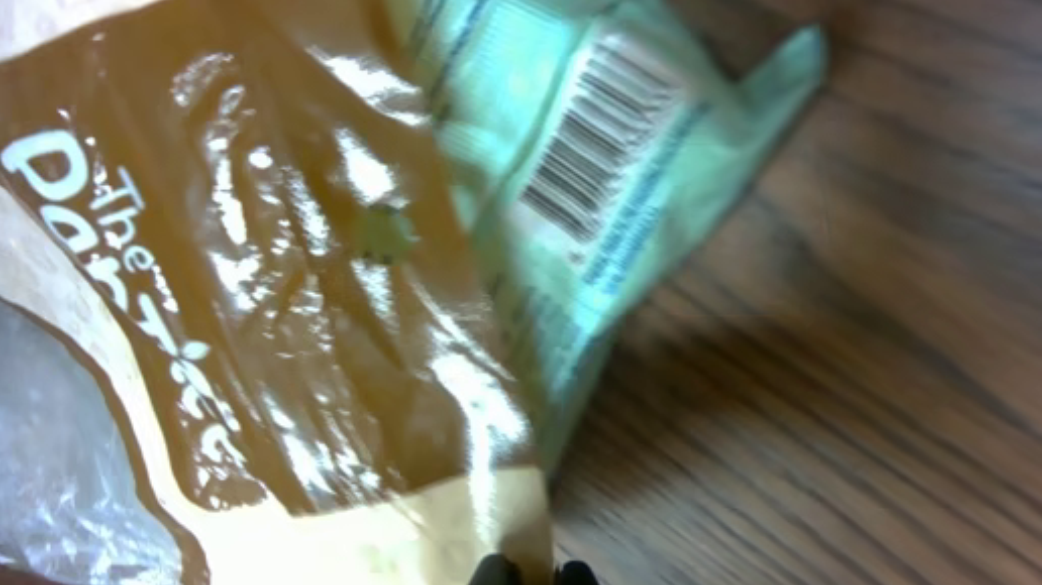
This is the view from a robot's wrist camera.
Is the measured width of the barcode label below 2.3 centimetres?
Yep.
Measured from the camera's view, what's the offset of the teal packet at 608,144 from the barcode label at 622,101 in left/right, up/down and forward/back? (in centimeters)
Left 0.2 centimetres; down 0.5 centimetres; forward 0.1 centimetres.
